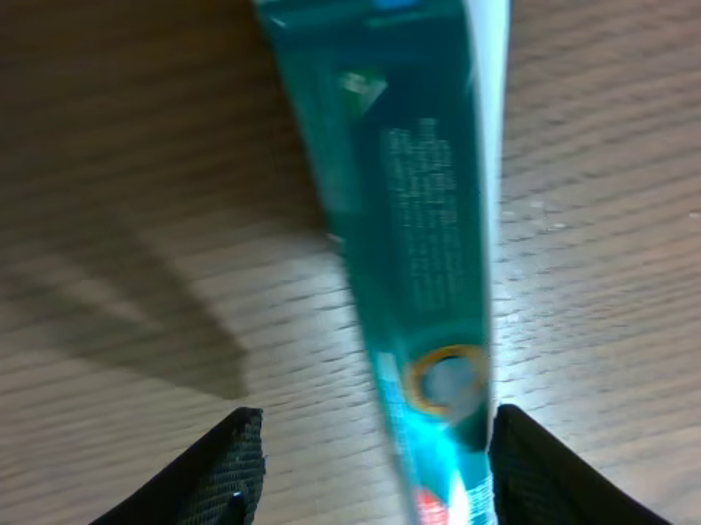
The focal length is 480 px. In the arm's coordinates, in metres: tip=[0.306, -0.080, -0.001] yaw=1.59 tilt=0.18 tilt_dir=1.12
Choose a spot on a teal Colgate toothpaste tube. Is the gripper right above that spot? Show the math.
Teal Colgate toothpaste tube: pixel (393, 85)
Where the gripper would land: (352, 387)
Error right in the picture ≈ 0.003 m
Error up in the picture ≈ 0.067 m
Picture right, in the arm's axes = (cos(yaw), sin(yaw)) = (cos(1.59), sin(1.59)) = (-0.019, 1.000)
Picture up, in the arm's axes = (-sin(yaw), cos(yaw)) = (-1.000, -0.019)
Move = error right × picture right + error up × picture up = 0.003 × (-0.019, 1.000) + 0.067 × (-1.000, -0.019) = (-0.067, 0.002) m
Goal = tip + move = (0.306, -0.080) + (-0.067, 0.002) = (0.239, -0.078) m
Length of the move = √((-0.067)² + 0.002²) = 0.067 m
Lined up (within 0.02 m)? 0.067 ≥ 0.02, so no
